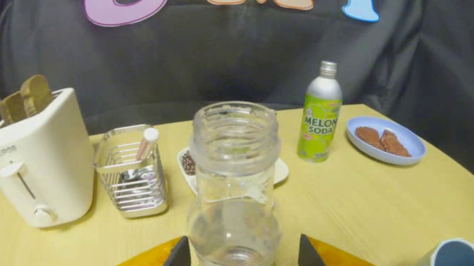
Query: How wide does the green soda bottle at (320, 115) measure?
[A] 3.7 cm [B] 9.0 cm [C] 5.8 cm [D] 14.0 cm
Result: [C] 5.8 cm
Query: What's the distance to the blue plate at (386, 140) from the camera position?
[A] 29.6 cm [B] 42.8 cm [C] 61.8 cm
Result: [B] 42.8 cm
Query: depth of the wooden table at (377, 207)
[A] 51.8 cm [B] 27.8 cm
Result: [B] 27.8 cm
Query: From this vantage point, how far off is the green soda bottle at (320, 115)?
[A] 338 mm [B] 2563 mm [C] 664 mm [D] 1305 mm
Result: [A] 338 mm
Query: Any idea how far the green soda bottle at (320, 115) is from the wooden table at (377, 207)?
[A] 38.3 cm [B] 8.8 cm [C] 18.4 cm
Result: [C] 18.4 cm
